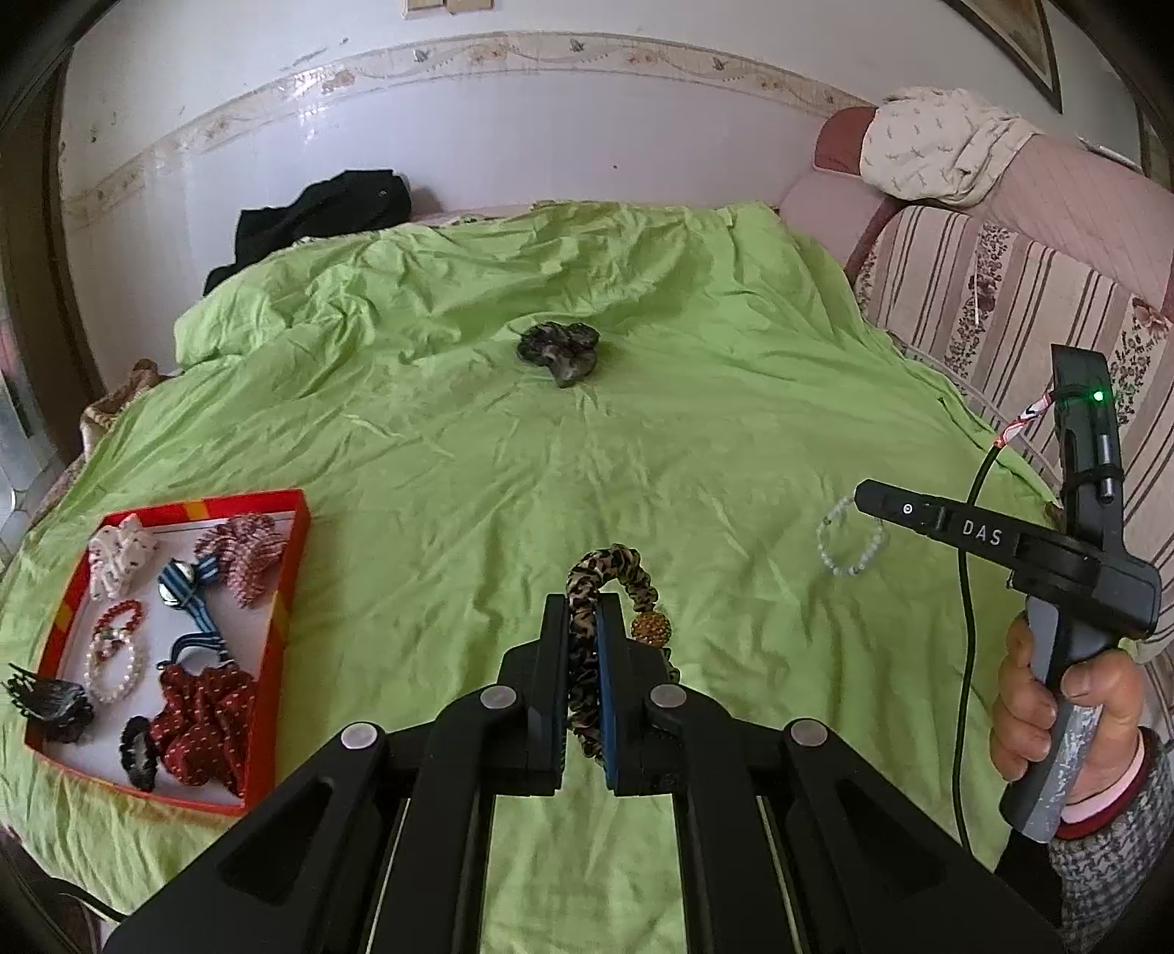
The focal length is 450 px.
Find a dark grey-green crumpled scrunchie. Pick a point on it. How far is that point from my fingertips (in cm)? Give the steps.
Where the fingertips would meet: at (583, 609), depth ~ 13.1 cm
Dark grey-green crumpled scrunchie: at (560, 351), depth ~ 50.3 cm
Forward = object depth - fingertip depth = 50.3 - 13.1 = 37.2 cm
Right of the fingertips ~ -2.7 cm
Down from the fingertips ~ -19.6 cm
Distance = sqrt(forward**2 + right**2 + down**2) = sqrt(37.2**2 + (-2.7)**2 + (-19.6)**2) = 42.1 cm
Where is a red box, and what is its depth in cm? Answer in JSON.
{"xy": [283, 624], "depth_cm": 24.7}
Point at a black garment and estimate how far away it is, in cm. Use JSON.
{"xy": [316, 213], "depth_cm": 56.6}
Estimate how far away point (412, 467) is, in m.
0.397
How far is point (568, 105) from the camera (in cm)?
64.5
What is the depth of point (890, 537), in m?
0.329
